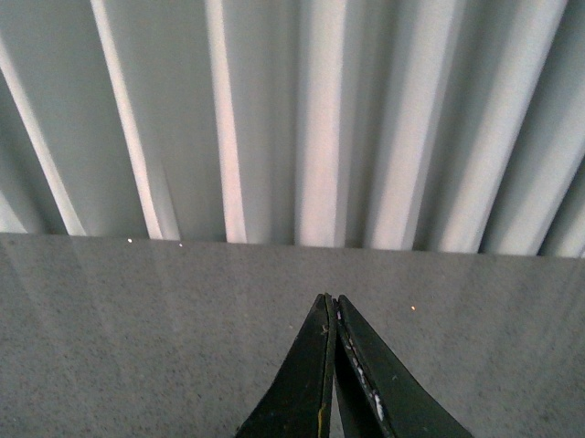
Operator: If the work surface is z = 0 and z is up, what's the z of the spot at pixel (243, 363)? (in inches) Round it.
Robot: 0 inches
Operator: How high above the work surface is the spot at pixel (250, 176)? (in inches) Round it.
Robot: 5 inches
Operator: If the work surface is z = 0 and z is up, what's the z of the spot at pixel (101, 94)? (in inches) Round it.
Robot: 9 inches
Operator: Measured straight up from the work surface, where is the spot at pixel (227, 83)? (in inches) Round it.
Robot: 10 inches
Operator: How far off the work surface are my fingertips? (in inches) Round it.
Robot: 10 inches
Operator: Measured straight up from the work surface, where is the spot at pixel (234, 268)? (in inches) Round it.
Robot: 0 inches
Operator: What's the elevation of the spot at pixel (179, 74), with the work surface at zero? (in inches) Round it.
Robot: 10 inches
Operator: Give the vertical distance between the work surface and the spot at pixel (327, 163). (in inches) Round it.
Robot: 6 inches
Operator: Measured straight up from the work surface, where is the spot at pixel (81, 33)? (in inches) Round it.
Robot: 12 inches
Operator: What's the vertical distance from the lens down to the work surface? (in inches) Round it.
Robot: 13 inches
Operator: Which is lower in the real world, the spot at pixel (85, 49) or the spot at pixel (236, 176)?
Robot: the spot at pixel (236, 176)
